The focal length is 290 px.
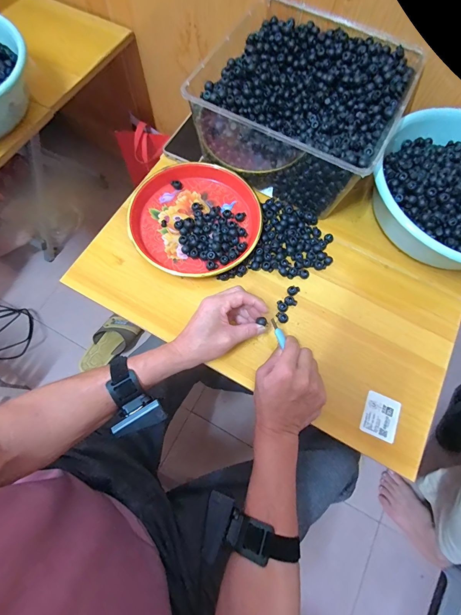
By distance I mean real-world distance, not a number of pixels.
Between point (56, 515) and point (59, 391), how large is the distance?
0.396ft

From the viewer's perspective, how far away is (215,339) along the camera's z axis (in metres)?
0.385

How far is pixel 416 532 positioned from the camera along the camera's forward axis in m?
0.711

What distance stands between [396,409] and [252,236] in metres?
0.342

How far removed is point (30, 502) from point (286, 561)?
268 millimetres

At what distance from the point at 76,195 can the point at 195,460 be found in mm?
968

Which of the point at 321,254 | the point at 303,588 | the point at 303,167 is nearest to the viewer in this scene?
the point at 303,167

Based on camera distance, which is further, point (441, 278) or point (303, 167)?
point (441, 278)

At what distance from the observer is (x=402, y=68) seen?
1.422ft

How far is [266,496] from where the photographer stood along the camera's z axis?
1.132ft

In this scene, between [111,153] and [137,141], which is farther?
[111,153]

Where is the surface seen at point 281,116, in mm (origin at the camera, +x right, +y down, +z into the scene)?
(87, -327, 500)

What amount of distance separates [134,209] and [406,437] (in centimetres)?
53.9

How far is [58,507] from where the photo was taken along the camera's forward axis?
12.04 inches

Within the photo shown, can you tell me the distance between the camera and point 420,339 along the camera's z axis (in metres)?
0.452

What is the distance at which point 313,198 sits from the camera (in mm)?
478

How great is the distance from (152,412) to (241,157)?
0.403 metres

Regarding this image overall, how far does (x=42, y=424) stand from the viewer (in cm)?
31.4

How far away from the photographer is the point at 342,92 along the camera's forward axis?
46.4cm

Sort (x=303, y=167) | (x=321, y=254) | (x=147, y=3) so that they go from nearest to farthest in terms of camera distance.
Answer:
(x=303, y=167)
(x=321, y=254)
(x=147, y=3)

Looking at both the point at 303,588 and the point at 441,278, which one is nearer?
the point at 441,278

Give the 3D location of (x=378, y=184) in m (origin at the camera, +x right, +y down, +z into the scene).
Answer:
(0.221, -0.184, 0.436)

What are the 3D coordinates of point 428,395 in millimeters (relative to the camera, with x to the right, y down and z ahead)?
(286, 127, 428)
